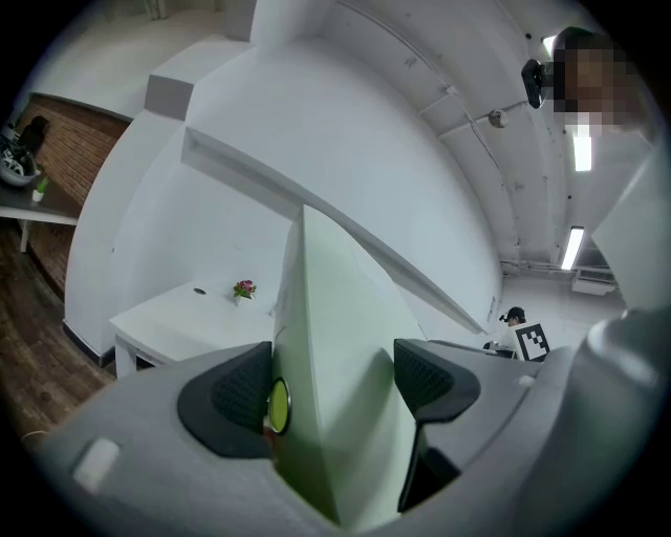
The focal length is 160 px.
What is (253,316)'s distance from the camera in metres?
0.82

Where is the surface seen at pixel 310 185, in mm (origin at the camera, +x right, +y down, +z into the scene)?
(-138, -457, 823)

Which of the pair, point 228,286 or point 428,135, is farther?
point 428,135

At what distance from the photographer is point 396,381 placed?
7.9 cm

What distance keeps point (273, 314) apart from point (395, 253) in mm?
960

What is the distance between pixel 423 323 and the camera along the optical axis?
1.64 metres

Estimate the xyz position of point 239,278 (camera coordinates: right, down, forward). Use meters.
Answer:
(-0.561, 0.070, 0.842)

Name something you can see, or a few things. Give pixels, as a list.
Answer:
- flat board (337, 367)
- white table (173, 314)

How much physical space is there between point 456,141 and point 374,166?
4.825 ft

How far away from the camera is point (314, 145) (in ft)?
2.65

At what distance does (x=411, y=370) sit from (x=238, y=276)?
981mm

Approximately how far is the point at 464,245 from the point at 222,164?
2.55 meters

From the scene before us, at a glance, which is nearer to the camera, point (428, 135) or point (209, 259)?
point (209, 259)

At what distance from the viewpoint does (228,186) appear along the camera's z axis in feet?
2.55

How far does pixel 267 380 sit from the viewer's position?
7.3 centimetres

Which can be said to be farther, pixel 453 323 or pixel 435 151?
pixel 453 323

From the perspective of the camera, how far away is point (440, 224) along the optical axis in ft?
4.57

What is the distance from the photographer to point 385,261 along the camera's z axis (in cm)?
131.5
